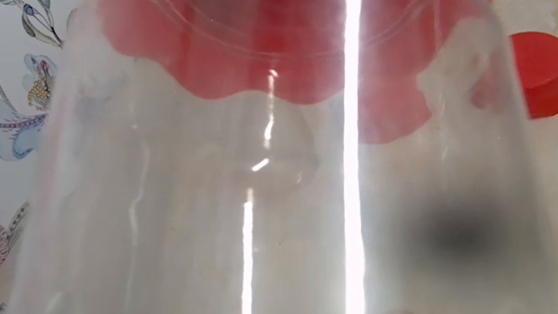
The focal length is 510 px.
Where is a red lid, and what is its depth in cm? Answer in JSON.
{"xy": [540, 53], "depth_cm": 40.3}
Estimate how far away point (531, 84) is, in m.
0.386
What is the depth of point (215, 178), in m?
0.049
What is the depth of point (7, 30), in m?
0.549
